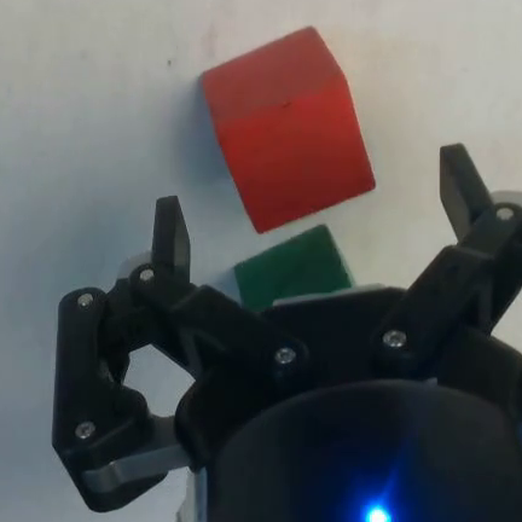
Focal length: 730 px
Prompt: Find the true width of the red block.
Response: 4.8 cm.

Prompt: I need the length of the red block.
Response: 6.8 cm.

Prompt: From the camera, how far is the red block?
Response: 25.5 cm.

